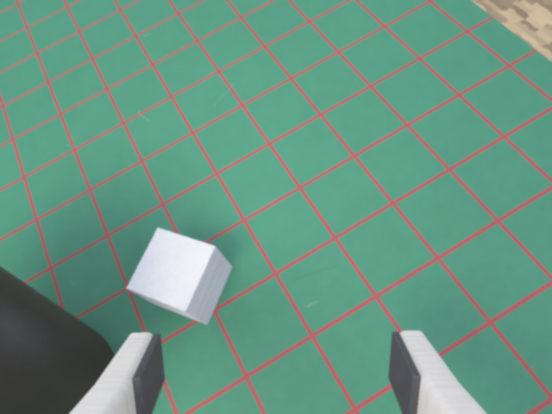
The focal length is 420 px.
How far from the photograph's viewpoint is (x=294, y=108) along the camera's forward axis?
23.4cm

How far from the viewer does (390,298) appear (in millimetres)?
181

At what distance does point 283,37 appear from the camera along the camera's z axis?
0.26 meters

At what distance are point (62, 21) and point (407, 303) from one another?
0.976 ft

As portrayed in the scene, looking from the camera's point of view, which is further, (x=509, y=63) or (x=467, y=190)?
(x=509, y=63)

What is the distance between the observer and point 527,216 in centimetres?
18.6

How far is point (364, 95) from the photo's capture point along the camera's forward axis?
0.23m

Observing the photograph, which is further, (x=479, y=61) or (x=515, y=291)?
(x=479, y=61)

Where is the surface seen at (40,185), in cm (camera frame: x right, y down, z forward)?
(-13.4, -1.2, 24.0)

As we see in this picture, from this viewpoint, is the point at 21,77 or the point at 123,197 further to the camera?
the point at 21,77

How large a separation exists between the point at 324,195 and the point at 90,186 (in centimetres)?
12.9

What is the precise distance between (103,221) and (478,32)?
229mm

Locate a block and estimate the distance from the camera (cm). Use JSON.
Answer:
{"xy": [181, 275], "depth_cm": 17.1}

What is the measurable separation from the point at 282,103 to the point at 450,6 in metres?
0.12

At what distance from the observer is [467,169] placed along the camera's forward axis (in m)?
0.20

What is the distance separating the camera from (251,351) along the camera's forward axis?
0.18 metres

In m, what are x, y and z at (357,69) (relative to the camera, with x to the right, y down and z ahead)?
(0.046, -0.077, 0.239)

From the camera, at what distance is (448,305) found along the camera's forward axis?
0.577 ft
